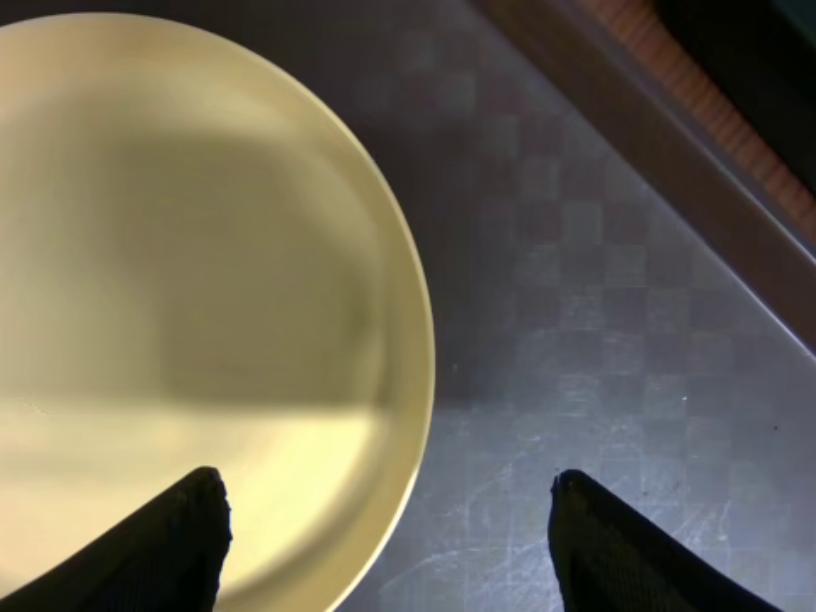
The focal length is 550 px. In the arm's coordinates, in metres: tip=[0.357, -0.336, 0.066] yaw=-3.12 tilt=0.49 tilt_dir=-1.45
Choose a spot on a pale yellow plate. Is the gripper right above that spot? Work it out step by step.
Pale yellow plate: at (133, 308)
Where the gripper would land: (389, 430)
Gap right in the picture: about -0.079 m
Gap up in the picture: about 0.035 m
Picture right, in the arm's axes = (cos(yaw), sin(yaw)) = (cos(-3.12), sin(-3.12)) = (-1.000, -0.022)
Picture up, in the arm's axes = (-sin(yaw), cos(yaw)) = (0.022, -1.000)
Move = gap right * picture right + gap up * picture up = -0.079 * (-1.000, -0.022) + 0.035 * (0.022, -1.000) = (0.080, -0.033) m
New position = tip + move = (0.357, -0.336) + (0.080, -0.033) = (0.437, -0.369) m
Distance to move = sqrt(0.080^2 + (-0.033)^2) = 0.087 m
Lined up (within 0.02 m)? 0.087 >= 0.02, so no
